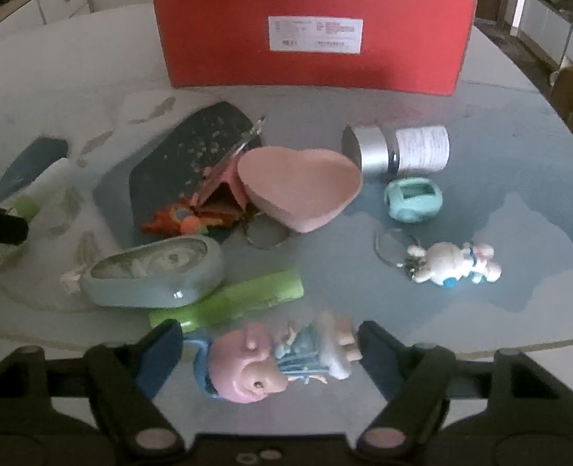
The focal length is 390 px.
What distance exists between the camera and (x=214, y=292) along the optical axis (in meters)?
0.19

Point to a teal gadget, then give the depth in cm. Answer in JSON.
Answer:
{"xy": [413, 197], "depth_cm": 22.1}

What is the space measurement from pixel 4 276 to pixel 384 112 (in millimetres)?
318

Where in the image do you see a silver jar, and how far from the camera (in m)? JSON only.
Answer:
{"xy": [397, 150], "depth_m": 0.229}

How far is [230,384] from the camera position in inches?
5.28

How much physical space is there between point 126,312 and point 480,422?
0.607 ft

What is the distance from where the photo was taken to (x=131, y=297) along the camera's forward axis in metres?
0.18

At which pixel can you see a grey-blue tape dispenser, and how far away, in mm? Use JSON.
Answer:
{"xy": [156, 270], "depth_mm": 186}

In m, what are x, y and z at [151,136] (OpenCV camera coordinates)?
(-0.109, -0.079, 0.296)

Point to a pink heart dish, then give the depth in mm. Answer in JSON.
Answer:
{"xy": [298, 186], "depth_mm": 218}

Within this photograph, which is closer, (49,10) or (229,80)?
(229,80)

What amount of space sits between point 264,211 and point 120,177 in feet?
0.38

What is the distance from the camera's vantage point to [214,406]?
0.17 m

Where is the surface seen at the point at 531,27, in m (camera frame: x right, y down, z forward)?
(1.750, -1.446, 2.046)

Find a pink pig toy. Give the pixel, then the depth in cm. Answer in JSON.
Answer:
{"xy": [265, 363], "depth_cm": 13.6}

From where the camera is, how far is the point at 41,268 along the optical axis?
21.6cm

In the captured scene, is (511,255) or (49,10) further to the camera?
(49,10)

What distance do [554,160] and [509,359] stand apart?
273 mm

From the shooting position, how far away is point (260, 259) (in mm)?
219

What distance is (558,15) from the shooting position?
1700mm

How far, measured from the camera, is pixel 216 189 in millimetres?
222

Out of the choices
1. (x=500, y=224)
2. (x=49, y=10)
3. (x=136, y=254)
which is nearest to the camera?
(x=136, y=254)

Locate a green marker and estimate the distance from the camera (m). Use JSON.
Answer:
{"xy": [228, 301], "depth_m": 0.187}
